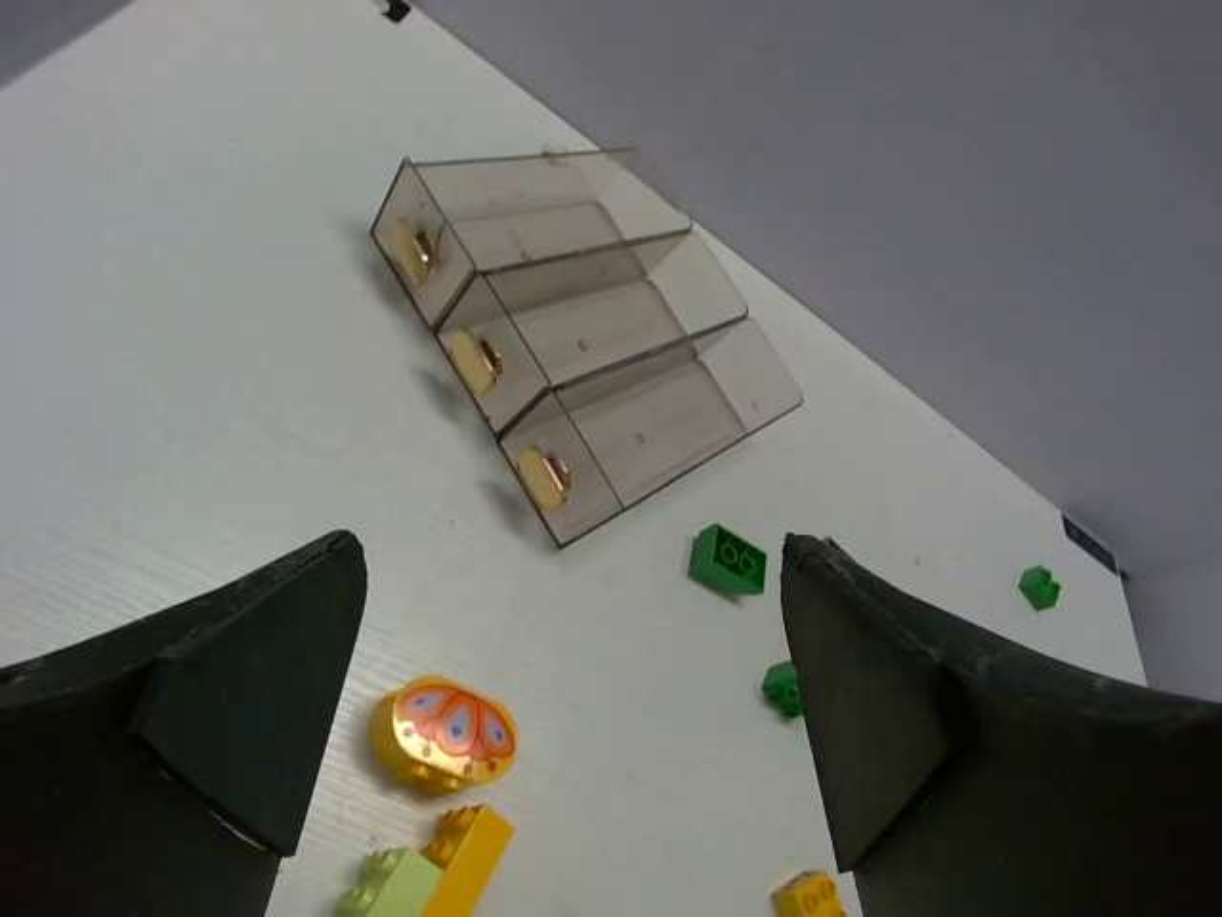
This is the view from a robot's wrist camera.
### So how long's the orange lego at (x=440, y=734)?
66 mm end to end.

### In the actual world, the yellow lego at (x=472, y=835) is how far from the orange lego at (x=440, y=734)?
They're about 45 mm apart.

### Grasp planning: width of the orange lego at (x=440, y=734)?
Approximately 47 mm.

